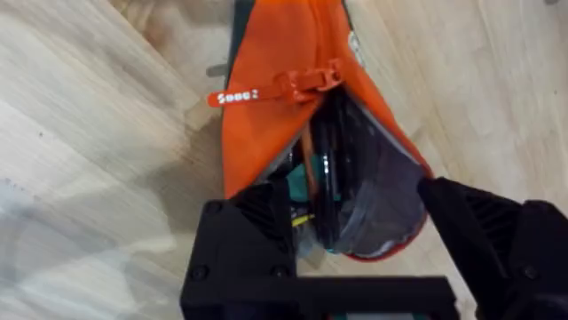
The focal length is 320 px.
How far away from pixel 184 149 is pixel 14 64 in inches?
4.55

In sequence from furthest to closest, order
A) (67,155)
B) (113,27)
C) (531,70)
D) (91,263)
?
1. (531,70)
2. (91,263)
3. (67,155)
4. (113,27)

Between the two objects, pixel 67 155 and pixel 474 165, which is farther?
pixel 474 165

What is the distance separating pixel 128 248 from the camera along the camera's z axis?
279mm

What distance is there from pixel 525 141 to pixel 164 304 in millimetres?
436

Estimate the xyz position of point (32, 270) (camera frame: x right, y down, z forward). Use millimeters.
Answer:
(-201, 87, 261)

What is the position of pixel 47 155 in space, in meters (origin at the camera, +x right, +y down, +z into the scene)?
(-0.165, -0.006, 0.227)

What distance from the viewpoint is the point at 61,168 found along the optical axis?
0.767ft

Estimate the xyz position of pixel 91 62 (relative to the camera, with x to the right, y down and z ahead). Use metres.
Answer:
(-0.124, -0.066, 0.211)

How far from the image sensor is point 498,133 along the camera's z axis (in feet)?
1.172

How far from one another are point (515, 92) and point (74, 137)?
0.409 m

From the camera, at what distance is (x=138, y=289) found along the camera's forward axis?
301mm

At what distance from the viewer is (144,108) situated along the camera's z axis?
23.3 centimetres

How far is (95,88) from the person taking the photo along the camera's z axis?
0.716 ft

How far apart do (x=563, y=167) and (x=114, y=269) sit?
54.0 cm

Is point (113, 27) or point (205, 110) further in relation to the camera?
point (205, 110)

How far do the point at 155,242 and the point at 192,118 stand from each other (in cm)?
11.8

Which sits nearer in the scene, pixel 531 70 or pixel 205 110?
pixel 205 110

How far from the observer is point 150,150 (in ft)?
0.814

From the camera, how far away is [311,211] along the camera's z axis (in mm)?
277

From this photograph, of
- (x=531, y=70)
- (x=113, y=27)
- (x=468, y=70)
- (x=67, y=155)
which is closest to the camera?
(x=113, y=27)

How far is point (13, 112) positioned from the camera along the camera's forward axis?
0.210m

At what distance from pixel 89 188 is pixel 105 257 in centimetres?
6.8
